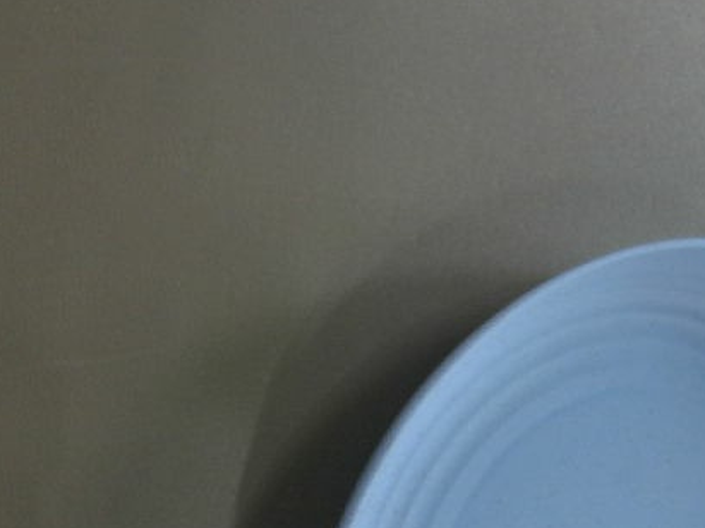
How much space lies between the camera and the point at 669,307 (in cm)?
22.8

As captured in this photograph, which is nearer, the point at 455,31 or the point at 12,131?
the point at 12,131

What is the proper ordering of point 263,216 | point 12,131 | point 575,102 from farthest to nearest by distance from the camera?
point 575,102
point 263,216
point 12,131

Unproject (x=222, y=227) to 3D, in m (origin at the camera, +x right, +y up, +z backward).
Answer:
(-0.031, 0.009, -0.194)

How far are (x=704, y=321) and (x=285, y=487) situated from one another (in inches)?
5.24

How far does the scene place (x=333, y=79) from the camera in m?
0.20

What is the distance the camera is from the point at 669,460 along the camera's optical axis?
0.24 metres

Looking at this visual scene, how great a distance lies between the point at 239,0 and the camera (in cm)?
19.5

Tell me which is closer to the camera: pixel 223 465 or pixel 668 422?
pixel 223 465

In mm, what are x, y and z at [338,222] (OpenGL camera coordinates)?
(-3, 11, -205)

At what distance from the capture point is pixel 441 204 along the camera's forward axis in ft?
0.71

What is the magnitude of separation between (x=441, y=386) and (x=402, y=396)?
0.02 m

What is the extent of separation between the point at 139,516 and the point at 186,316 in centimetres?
4.9

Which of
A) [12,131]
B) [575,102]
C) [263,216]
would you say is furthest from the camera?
[575,102]

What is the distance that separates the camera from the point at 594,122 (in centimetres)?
23.3

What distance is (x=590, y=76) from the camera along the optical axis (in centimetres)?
23.2

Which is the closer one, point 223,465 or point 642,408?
point 223,465

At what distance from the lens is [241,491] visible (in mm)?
196

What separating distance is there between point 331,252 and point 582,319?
72 mm

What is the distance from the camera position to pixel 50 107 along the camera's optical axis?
18.0 cm

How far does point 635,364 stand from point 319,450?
9.8 cm

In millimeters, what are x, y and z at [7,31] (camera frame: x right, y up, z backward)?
(-74, 50, -177)
